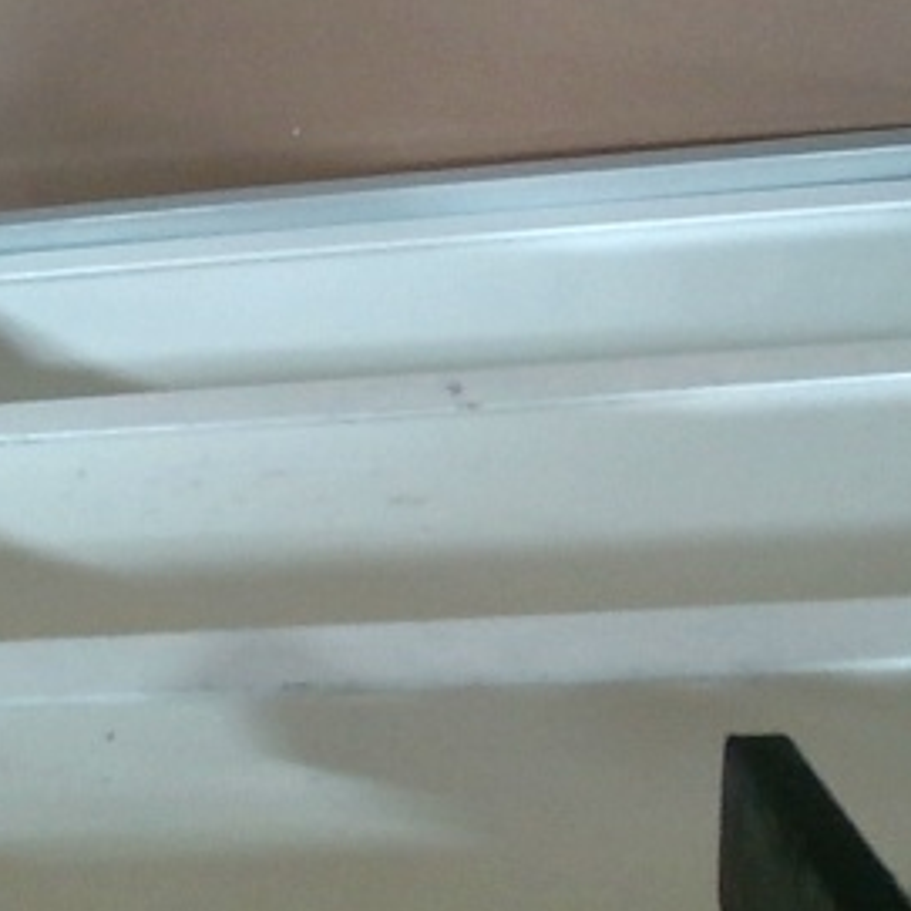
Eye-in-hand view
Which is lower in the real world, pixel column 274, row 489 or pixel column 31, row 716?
Pixel column 274, row 489
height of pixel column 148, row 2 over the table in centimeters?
~0.0 centimetres
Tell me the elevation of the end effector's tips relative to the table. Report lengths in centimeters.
~17.2 centimetres
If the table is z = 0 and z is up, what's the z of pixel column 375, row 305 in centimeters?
~2.6 centimetres
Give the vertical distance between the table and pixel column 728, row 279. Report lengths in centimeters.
~2.6 centimetres
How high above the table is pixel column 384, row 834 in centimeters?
~16.2 centimetres
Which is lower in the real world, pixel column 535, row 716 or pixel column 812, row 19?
Pixel column 812, row 19
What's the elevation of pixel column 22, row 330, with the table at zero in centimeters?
~3.1 centimetres
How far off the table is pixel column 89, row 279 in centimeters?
~2.7 centimetres
